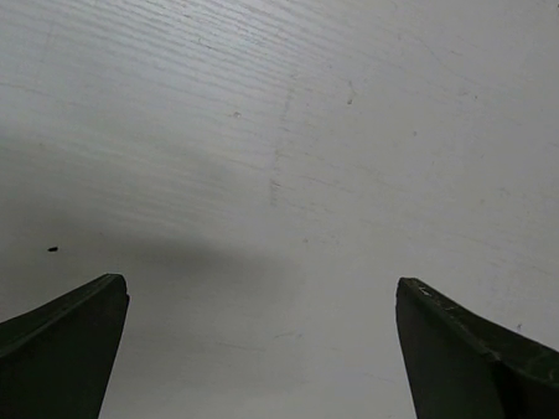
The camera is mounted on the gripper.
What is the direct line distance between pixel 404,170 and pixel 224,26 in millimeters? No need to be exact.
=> 119 millimeters.
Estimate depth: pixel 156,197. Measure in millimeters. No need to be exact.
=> 220 millimeters.
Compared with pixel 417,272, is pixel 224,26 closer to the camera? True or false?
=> True.
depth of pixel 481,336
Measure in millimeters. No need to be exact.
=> 94 millimeters.
